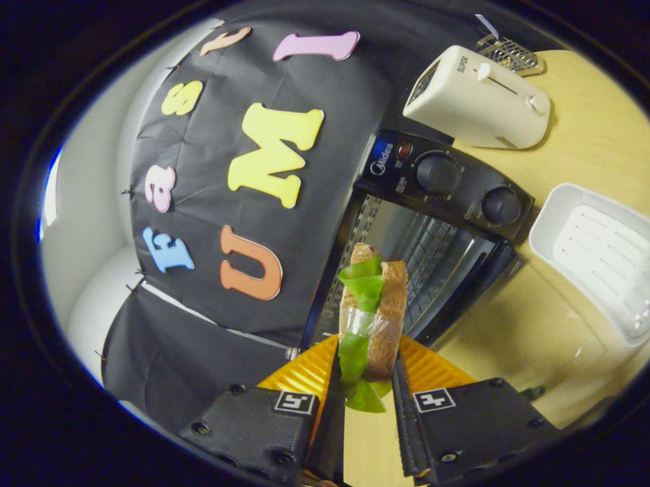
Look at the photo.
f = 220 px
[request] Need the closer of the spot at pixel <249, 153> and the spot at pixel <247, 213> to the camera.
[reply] The spot at pixel <249, 153>.
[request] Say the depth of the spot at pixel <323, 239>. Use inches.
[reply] 27.9 in.
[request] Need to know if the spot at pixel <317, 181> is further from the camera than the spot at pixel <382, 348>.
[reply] Yes.
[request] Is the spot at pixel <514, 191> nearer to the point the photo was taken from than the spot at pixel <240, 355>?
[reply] Yes.
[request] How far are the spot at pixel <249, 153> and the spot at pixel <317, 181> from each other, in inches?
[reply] 10.3 in.
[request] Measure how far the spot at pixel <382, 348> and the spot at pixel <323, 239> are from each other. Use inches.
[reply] 24.5 in.
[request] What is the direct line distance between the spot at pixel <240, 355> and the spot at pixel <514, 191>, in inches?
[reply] 49.4 in.
